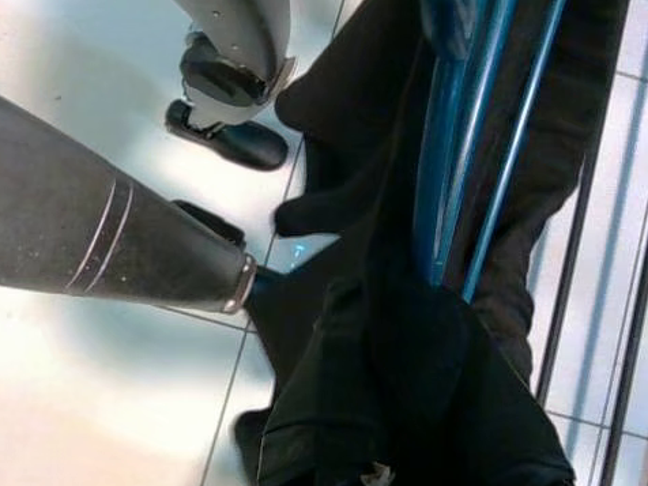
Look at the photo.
distance camera pixel 25,436
Reply in plain English.
Answer:
The range from the camera to pixel 25,436 is 28.7 inches.
How far are pixel 550,347 and pixel 189,362 from each other? Reply in plain English.
Answer:
Pixel 189,362 lies at a distance from pixel 550,347 of about 19.5 inches.
Pick the nearer of pixel 605,338 and pixel 470,458. Reply in plain English.
Answer:
Pixel 605,338 and pixel 470,458 differ in depth, and the closer of them is pixel 470,458.
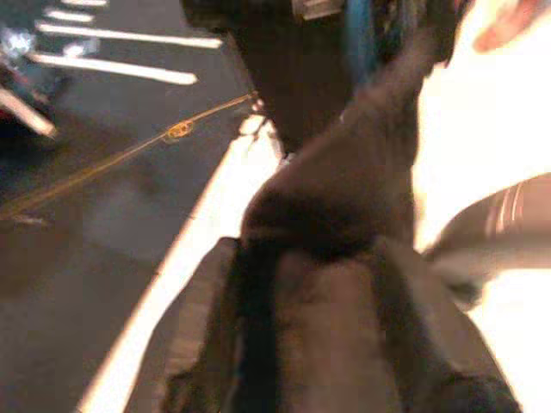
distance camera pixel 204,27
Reply in plain English.
Answer:
The range from the camera to pixel 204,27 is 24.6 inches.
How far are pixel 201,13 and pixel 466,335 from each other? Reply in plain English.
Answer:
Pixel 466,335 lies at a distance from pixel 201,13 of about 25.8 inches.
Pick the nearer of pixel 113,368 and pixel 158,149. Reply in plain English.
Answer:
Pixel 113,368 and pixel 158,149 differ in depth, and the closer of them is pixel 113,368.
